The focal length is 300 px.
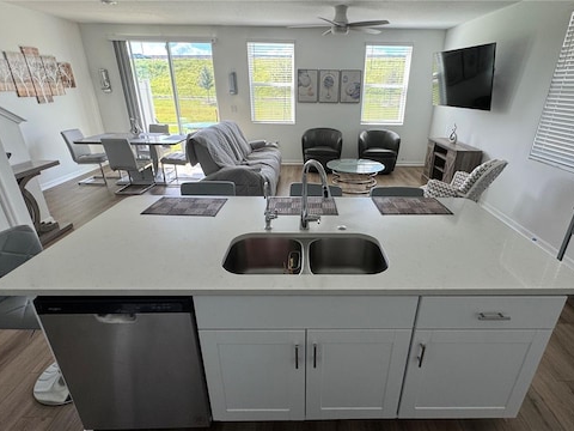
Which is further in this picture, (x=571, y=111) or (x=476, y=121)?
(x=476, y=121)

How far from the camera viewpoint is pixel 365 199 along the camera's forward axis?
1.86m

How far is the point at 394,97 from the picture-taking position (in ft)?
18.8

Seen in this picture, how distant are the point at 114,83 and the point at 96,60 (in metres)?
0.46

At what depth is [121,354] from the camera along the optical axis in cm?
126

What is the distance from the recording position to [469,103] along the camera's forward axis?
3.75 metres

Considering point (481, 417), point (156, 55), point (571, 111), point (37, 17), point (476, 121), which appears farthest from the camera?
point (156, 55)

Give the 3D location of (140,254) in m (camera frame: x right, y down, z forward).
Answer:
(-0.60, 0.16, 1.30)

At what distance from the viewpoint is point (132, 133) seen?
5110 mm

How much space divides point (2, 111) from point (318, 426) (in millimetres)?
4075

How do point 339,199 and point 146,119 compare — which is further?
point 146,119

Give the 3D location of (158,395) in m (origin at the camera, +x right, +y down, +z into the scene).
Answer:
(-0.54, 0.77, 1.34)

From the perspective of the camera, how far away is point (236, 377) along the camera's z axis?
4.17 ft

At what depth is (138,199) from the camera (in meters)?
1.95

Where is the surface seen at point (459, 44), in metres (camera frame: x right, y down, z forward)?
(2.87, -2.81, 4.69)

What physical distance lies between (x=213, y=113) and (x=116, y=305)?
5590 mm

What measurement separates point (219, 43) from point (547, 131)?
17.1 ft

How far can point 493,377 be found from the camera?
47.4 inches

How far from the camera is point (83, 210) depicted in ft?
13.8

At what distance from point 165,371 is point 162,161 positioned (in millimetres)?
4218

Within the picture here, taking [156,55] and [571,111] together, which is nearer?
[571,111]

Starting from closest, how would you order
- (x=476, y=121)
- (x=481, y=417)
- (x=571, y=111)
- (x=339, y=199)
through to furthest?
(x=481, y=417), (x=339, y=199), (x=571, y=111), (x=476, y=121)

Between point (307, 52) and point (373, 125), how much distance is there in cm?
184
